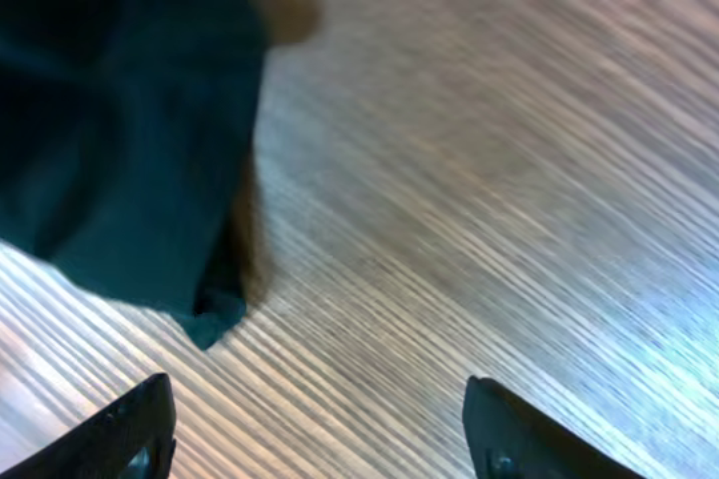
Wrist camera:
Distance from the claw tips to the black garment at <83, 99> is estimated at 132 millimetres.
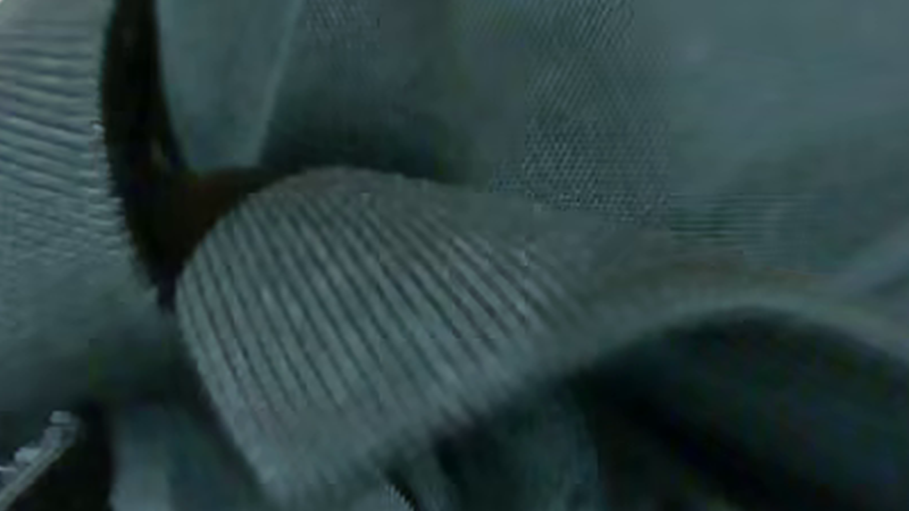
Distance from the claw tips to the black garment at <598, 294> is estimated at 39 millimetres.
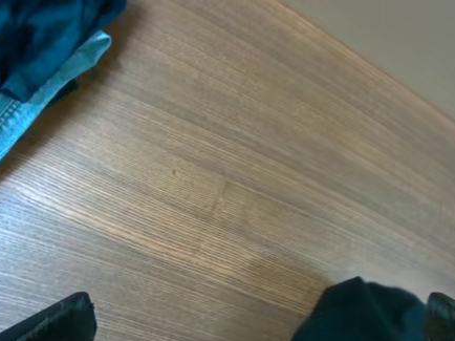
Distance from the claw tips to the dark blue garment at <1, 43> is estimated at 268 millimetres.
